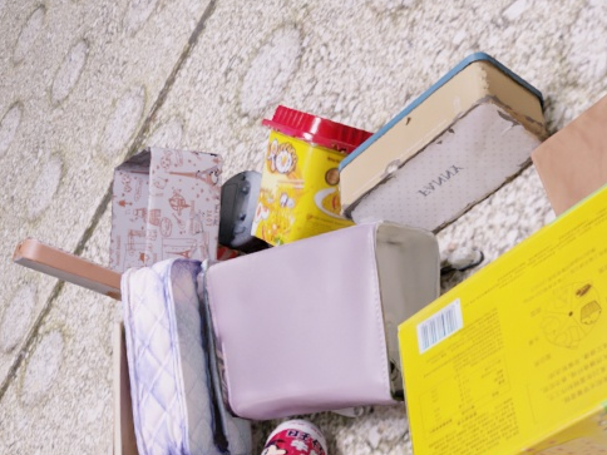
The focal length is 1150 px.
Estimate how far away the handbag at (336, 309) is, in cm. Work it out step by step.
Endpoints: (207, 294), (440, 294)
True size ≈ 19.5 cm
Size in pixels = 440 − 207 = 233 px
Distance = focal length × true size / size in pixels = 1150 × 19.5 / 233 = 96.2 cm
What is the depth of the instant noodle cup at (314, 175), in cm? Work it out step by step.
Endpoints: (281, 105), (281, 245)
True size ≈ 13.0 cm
Size in pixels = 245 − 105 = 140 px
Distance = focal length × true size / size in pixels = 1150 × 13.0 / 140 = 106.8 cm
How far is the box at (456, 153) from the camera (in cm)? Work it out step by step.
Endpoints: (358, 223), (530, 85)
True size ≈ 18.0 cm
Size in pixels = √((530 − 358)² + (223 − 85)²) = 221 px
Distance = focal length × true size / size in pixels = 1150 × 18.0 / 221 = 93.7 cm
